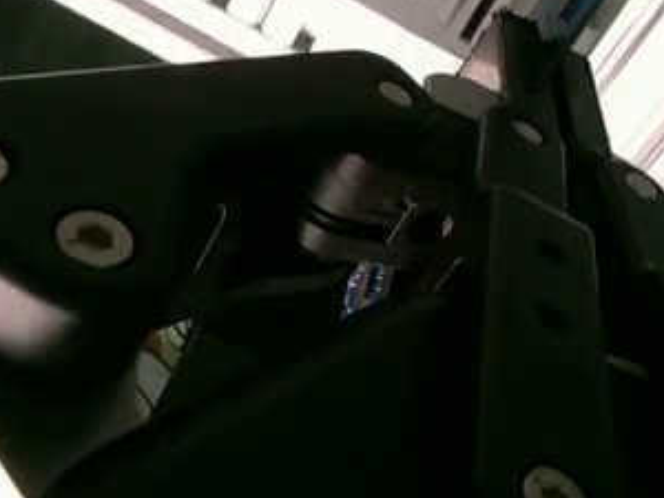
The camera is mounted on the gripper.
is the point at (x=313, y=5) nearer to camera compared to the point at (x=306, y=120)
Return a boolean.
false
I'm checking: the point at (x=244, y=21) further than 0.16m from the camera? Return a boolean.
true
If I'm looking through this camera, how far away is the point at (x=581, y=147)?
0.131m
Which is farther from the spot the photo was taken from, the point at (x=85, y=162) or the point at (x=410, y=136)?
the point at (x=410, y=136)
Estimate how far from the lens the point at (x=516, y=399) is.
0.075m
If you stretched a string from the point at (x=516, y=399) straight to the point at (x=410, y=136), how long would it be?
0.046m
